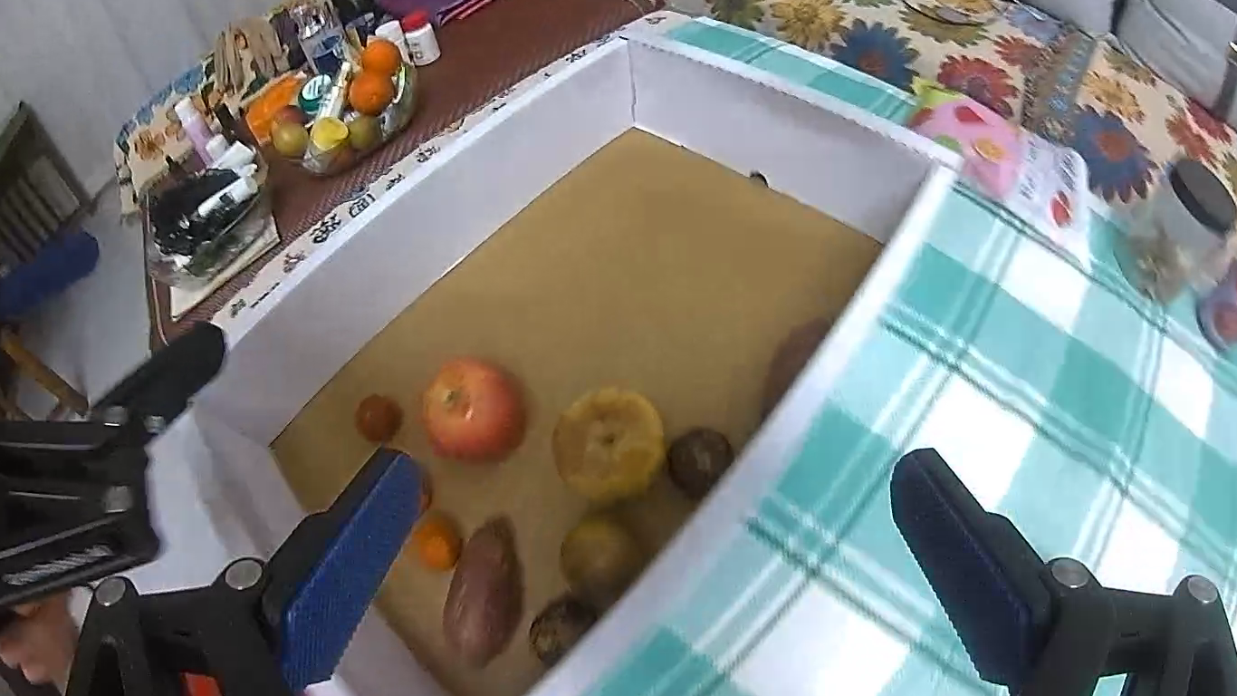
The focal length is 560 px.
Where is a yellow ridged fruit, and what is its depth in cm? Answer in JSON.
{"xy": [607, 441], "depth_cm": 29.3}
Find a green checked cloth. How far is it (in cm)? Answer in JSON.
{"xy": [962, 356], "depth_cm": 35.7}
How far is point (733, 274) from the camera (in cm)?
41.5
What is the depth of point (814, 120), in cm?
39.1
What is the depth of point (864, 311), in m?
0.27
